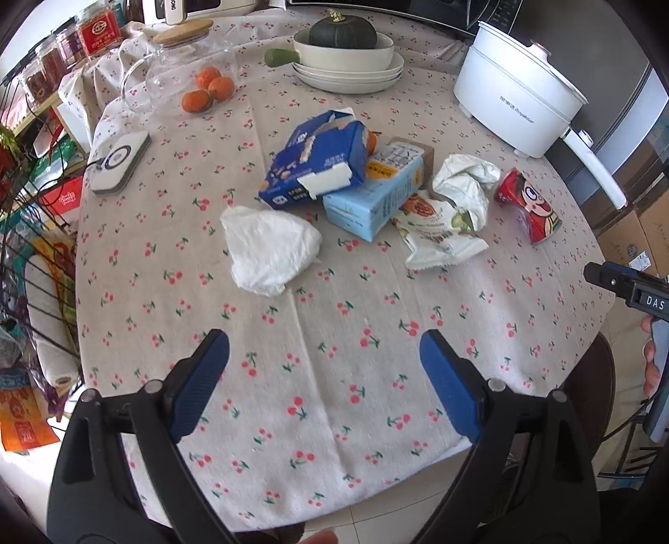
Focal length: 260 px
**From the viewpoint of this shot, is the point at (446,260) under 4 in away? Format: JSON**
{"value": false}

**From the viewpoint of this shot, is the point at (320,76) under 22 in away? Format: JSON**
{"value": true}

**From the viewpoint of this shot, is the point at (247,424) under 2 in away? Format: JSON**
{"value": false}

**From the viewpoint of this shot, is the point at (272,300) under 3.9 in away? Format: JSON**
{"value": false}

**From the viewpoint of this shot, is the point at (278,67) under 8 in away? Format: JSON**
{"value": false}

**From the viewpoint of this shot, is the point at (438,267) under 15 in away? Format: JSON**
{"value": true}

